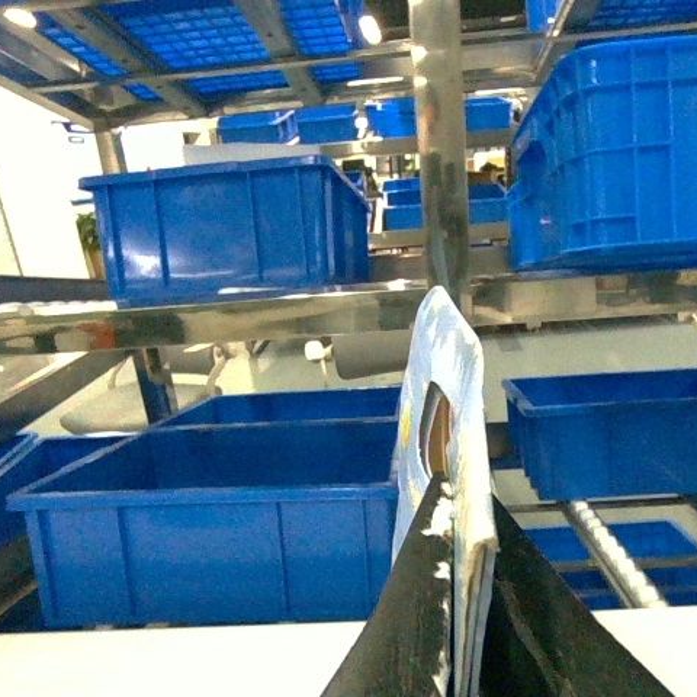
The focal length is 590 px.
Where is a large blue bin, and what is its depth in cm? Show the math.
Location: (674, 151)
Endpoints: (677, 37), (695, 264)
Span in pixels = sqrt((695 - 677)^2 + (264 - 37)^2) = 228 px
Real span: about 18.1 cm
Distance from the camera = focal length * real span / span in pixels = 590 * 18.1 / 228 = 46.8 cm
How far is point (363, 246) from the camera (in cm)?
99.1
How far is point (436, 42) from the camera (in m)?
0.454
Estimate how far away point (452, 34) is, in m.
0.451
